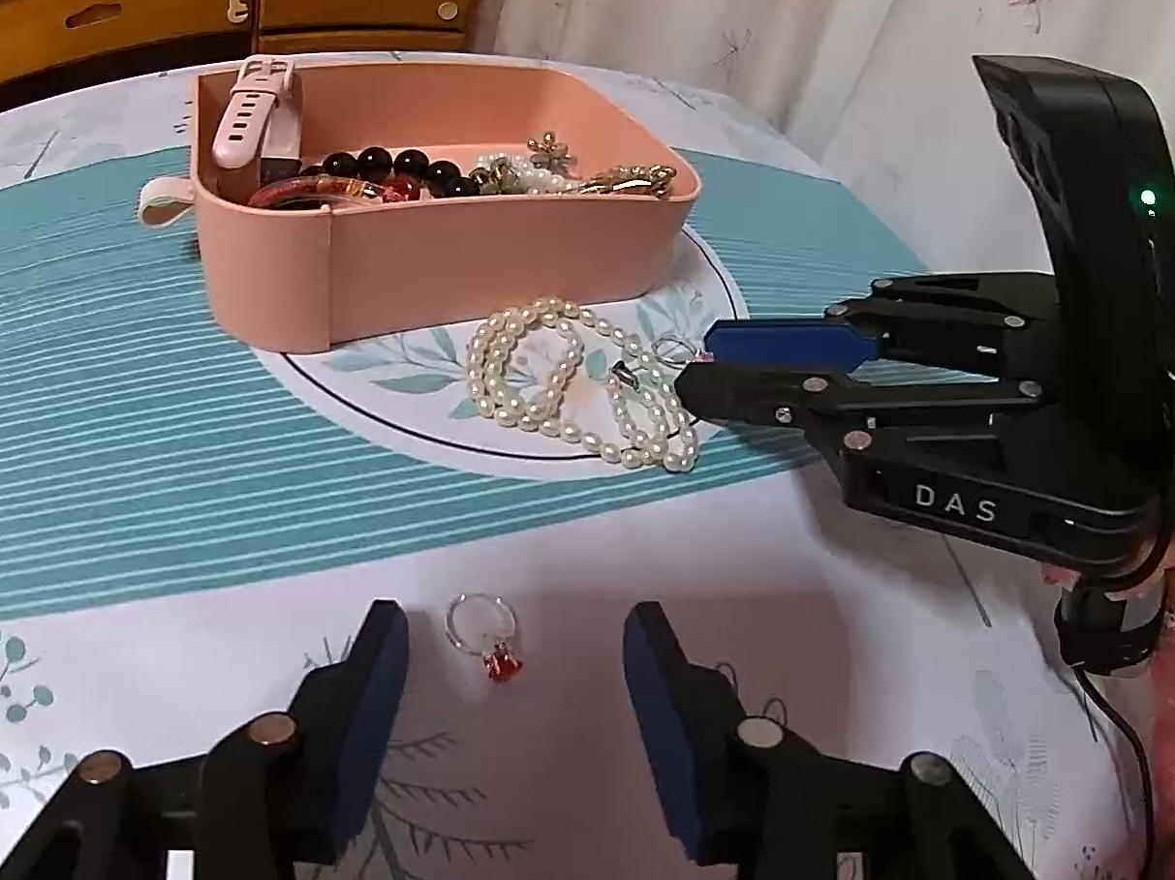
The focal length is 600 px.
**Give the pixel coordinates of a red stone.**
(488,636)

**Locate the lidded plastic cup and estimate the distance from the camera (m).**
There isn't a lidded plastic cup in this view.

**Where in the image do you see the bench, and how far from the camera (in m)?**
No bench in view, so I can't say.

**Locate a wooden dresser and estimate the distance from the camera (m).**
(173,7), 0.551 meters

